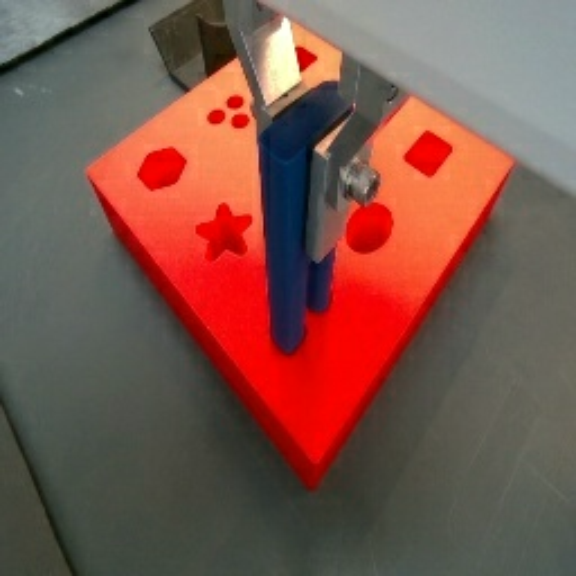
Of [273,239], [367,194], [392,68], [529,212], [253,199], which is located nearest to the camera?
[392,68]

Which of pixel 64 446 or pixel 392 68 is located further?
pixel 64 446

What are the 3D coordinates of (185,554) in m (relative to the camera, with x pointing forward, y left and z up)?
(0.194, 0.053, -0.110)

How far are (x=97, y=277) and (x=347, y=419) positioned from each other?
0.212 meters

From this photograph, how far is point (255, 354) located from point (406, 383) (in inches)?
4.23

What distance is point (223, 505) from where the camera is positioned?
8.06 inches

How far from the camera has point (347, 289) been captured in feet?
0.684

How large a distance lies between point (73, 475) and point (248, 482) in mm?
108

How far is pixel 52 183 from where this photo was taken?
32.5 centimetres

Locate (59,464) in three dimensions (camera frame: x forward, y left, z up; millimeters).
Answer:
(216, 137, -81)

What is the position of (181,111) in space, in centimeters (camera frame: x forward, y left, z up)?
(28.5, 8.1, 10.9)

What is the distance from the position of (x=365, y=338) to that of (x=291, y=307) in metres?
0.057

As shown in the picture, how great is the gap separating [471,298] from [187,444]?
21.5 cm

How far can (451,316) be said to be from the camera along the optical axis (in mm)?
255

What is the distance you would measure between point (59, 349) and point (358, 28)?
261 millimetres

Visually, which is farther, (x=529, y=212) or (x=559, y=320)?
(x=529, y=212)

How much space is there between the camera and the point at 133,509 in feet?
0.671

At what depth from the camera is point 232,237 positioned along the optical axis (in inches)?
8.95

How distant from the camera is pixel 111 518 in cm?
20.3

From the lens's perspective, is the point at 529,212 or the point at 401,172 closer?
the point at 401,172

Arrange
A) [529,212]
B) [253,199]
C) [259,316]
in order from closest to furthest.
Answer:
[259,316]
[253,199]
[529,212]

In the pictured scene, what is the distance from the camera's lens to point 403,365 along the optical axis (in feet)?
0.786

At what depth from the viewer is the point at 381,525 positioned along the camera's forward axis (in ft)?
0.650
